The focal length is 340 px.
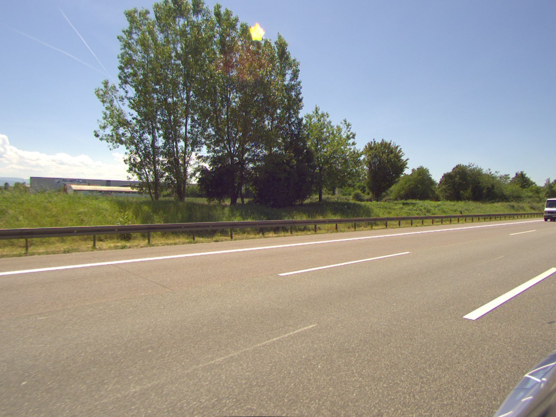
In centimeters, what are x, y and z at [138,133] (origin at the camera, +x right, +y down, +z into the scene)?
(-900, -468, 2180)

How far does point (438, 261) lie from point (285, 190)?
16310mm

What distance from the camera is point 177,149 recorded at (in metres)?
24.3

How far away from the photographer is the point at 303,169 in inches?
1029

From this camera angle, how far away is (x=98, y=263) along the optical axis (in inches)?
350

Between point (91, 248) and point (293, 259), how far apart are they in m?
6.78

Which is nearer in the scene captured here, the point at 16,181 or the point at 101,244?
the point at 101,244

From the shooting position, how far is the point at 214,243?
518 inches

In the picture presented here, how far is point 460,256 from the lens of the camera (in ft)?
34.5

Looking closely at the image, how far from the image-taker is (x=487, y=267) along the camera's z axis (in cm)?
868

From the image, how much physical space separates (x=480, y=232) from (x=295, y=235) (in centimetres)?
1086

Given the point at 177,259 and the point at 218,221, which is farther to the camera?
the point at 218,221

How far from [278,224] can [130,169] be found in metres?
11.4

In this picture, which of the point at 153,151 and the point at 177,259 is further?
the point at 153,151

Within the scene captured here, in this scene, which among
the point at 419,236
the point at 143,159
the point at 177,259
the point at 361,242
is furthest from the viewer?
the point at 143,159

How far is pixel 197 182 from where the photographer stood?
76.7ft

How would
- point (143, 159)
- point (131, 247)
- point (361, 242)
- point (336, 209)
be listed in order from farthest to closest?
point (336, 209), point (143, 159), point (361, 242), point (131, 247)

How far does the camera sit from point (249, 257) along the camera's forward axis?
9918mm

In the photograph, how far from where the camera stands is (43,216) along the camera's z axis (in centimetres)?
1346

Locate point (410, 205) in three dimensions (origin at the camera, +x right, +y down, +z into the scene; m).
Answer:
(13.85, -0.34, 37.04)

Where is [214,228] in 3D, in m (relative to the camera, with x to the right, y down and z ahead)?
(-2.78, 0.82, 14.94)

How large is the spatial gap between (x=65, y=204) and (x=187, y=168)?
8807 millimetres

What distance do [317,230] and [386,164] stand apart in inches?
866
